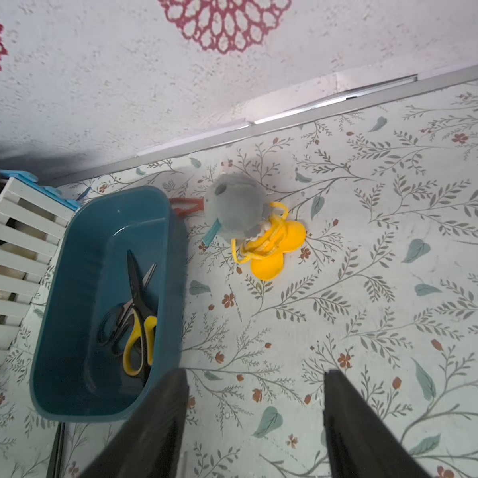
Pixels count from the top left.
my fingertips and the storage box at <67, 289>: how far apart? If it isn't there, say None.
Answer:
13.9 inches
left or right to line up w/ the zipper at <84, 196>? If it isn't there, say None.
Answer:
None
